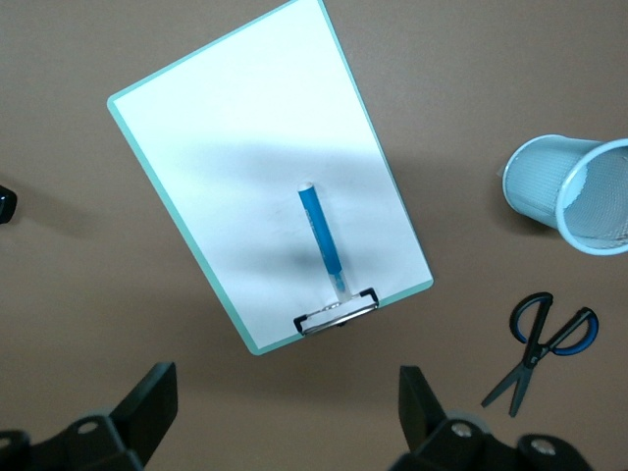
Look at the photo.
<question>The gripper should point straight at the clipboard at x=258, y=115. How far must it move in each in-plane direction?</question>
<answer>4.2 centimetres left, 15.2 centimetres up</answer>
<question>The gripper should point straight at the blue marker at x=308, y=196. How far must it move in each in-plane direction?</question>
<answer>0.5 centimetres right, 7.5 centimetres up</answer>
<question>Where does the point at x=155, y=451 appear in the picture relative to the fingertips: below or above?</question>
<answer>below</answer>
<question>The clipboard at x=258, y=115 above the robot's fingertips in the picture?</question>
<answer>yes</answer>
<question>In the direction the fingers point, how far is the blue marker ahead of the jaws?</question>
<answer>21.6 centimetres</answer>
